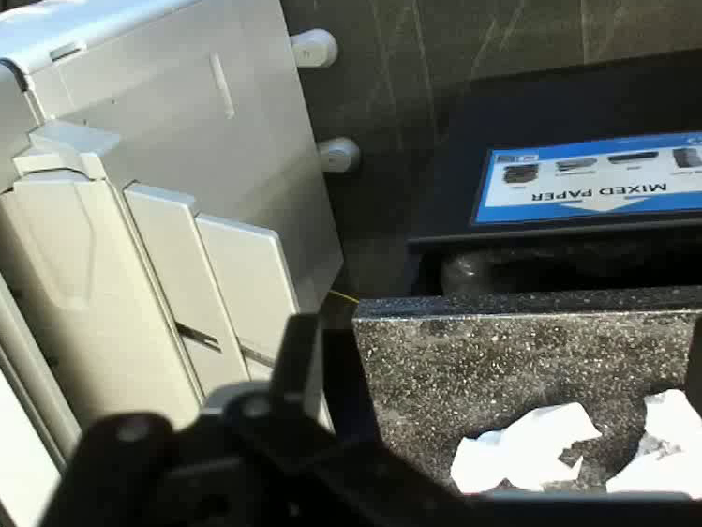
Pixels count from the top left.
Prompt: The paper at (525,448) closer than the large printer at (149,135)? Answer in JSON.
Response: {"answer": true}

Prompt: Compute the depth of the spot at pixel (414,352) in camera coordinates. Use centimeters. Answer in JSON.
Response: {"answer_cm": 64.1}

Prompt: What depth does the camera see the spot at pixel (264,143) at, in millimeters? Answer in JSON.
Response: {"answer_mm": 1255}

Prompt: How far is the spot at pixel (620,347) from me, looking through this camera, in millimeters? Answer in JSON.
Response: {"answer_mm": 579}

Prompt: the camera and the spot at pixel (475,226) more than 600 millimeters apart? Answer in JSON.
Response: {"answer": true}

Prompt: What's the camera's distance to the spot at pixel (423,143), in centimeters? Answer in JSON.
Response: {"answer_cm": 146.5}

